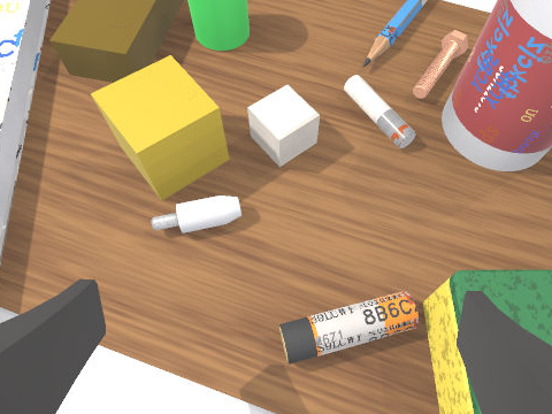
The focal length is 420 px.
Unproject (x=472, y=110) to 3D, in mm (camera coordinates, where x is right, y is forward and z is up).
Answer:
(87, 178, 42)

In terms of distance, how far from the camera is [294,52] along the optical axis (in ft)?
0.76

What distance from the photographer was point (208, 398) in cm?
15.2

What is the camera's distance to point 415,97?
0.21 m

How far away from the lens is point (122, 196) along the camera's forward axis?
0.19 m

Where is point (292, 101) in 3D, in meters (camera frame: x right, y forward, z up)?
(0.008, 0.185, 0.047)

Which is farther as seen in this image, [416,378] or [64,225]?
[64,225]

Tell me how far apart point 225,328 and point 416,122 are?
135mm

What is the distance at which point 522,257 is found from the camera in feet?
0.56

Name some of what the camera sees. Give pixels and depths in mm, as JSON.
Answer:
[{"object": "block", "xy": [283, 124], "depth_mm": 179}, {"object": "plug", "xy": [200, 214], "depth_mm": 171}, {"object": "cube", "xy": [165, 125], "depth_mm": 162}, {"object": "battery", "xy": [349, 327], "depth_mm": 147}, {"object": "bolt", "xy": [451, 50], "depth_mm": 218}, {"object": "bottle", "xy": [543, 73], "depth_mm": 143}]

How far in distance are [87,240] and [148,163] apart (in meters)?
0.04

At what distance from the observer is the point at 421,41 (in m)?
0.23

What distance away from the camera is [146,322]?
0.16 meters

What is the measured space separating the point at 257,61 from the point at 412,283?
0.14 metres

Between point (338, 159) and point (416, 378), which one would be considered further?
point (338, 159)

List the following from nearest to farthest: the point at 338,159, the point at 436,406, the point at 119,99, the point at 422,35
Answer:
the point at 436,406, the point at 119,99, the point at 338,159, the point at 422,35

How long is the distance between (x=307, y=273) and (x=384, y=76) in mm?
120

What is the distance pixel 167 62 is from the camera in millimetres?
178
